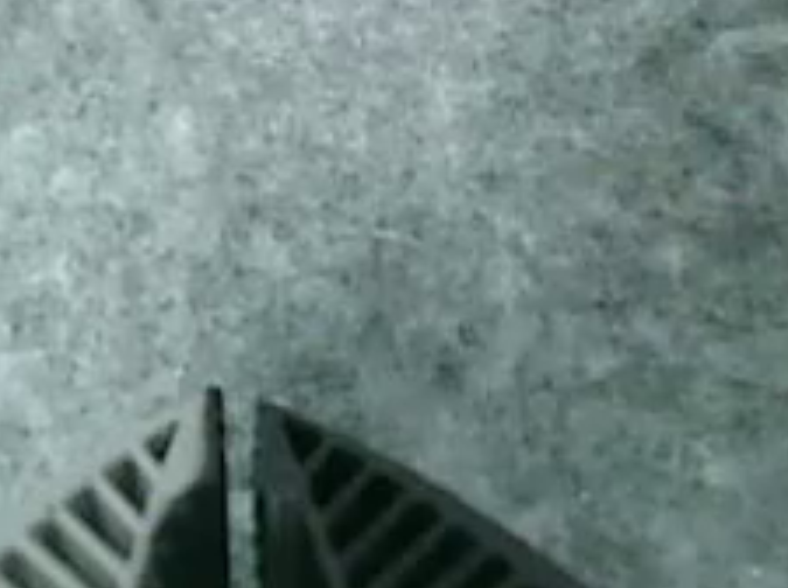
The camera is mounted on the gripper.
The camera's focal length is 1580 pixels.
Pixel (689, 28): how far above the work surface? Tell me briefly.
It's 0.000 m up.

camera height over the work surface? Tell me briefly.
The camera is at 0.150 m.

